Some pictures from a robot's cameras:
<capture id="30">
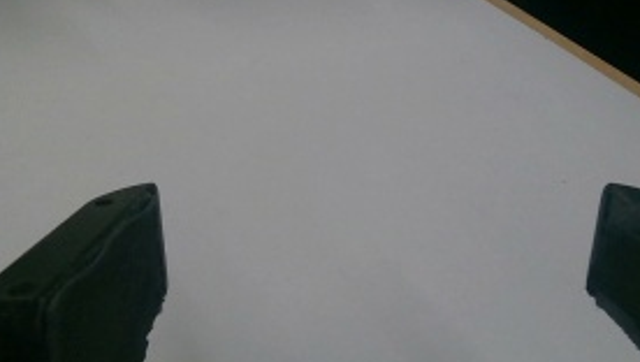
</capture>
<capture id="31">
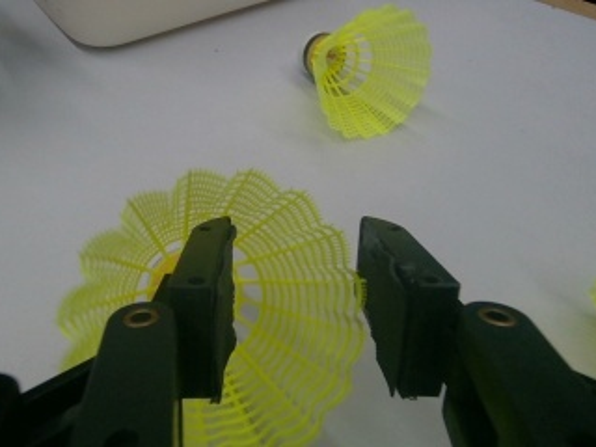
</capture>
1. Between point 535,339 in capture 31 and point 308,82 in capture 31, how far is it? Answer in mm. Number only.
224
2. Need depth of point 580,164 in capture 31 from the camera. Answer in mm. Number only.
224
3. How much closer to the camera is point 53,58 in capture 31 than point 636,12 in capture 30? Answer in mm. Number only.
1183
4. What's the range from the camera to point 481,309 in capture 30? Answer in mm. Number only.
190
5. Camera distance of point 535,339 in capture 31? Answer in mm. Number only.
66
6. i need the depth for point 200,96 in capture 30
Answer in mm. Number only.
242
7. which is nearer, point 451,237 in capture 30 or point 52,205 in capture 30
point 52,205 in capture 30
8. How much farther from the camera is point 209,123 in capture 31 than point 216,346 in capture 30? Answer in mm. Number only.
72
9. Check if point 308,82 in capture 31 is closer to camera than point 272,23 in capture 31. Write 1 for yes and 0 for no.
1
